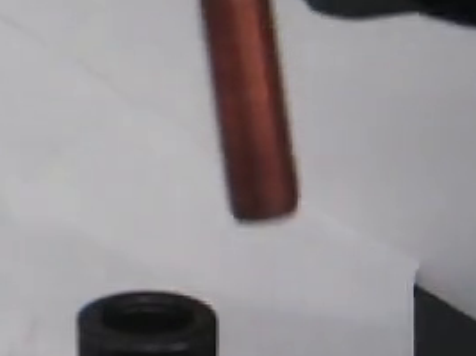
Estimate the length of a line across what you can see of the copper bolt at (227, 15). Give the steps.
Physical size ≈ 1.1 cm
Opposite edges: (202, 20), (272, 8)
Size in pixels = √((272 - 202)² + (20 - 8)²) = 71 px
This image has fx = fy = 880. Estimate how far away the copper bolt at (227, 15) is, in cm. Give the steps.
Depth = focal length · physical size / size in pixels = 880 · 1.1 / 71 = 13.6 cm
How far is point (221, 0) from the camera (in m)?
0.134
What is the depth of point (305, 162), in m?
0.643
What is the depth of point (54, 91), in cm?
62.6
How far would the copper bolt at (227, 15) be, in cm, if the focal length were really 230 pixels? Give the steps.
Depth = focal length · physical size / size in pixels = 230 · 1.1 / 71 = 3.6 cm
